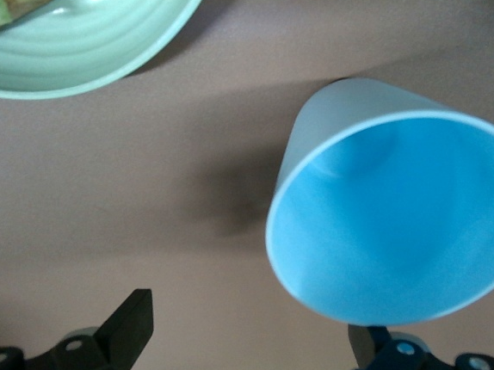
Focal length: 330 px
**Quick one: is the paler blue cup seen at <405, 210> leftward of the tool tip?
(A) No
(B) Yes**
(A) No

